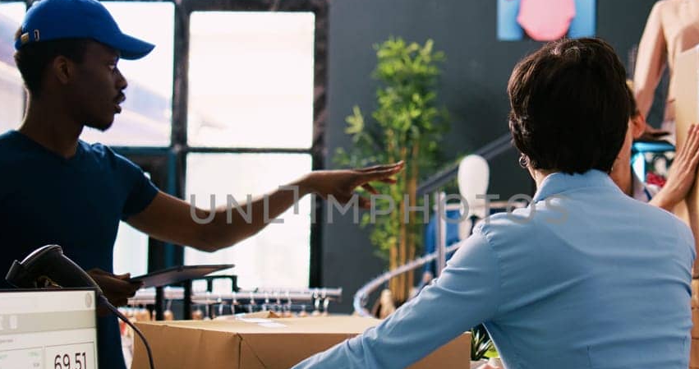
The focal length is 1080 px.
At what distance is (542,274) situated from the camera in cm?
129

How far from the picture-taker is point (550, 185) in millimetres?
1370

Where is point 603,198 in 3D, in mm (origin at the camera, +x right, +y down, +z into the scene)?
(322, 18, 1360)

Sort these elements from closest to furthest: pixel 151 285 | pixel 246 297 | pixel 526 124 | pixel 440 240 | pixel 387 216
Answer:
1. pixel 526 124
2. pixel 151 285
3. pixel 246 297
4. pixel 440 240
5. pixel 387 216

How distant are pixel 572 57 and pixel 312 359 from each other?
52cm

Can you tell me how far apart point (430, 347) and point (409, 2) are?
6791 mm

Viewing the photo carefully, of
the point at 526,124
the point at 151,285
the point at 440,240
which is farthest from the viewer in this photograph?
the point at 440,240

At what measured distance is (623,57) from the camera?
303 inches

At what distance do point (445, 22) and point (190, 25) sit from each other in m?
1.92

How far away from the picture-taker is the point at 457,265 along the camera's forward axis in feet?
4.35

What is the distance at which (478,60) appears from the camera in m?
7.84

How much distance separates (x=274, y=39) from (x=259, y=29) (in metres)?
0.13

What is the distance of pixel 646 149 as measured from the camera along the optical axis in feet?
11.2

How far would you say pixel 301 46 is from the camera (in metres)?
8.12

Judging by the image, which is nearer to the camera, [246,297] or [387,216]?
[246,297]

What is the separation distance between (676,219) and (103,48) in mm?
1208

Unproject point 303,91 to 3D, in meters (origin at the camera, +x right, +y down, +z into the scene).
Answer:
(-0.34, -0.69, 8.08)

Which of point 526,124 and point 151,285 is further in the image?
point 151,285

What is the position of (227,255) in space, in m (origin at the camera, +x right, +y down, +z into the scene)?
(-0.90, 0.53, 7.93)

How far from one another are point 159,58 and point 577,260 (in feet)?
23.5

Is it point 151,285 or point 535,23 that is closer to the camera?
point 151,285

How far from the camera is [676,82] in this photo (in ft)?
8.64

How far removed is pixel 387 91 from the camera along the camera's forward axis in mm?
7497
